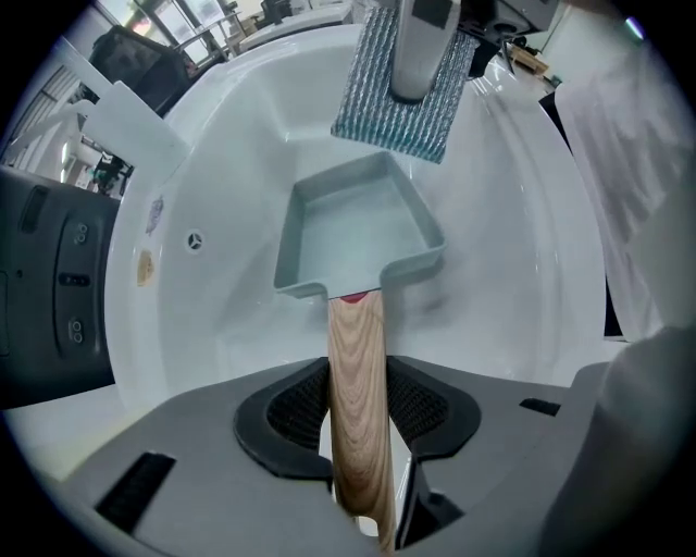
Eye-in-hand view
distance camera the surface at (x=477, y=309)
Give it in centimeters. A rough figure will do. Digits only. 14
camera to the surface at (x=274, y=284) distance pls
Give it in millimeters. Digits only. 149
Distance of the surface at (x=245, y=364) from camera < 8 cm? no
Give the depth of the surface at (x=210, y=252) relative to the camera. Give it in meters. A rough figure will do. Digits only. 0.15
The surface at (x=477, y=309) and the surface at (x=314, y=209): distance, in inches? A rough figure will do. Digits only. 10
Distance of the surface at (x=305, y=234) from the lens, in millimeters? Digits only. 218
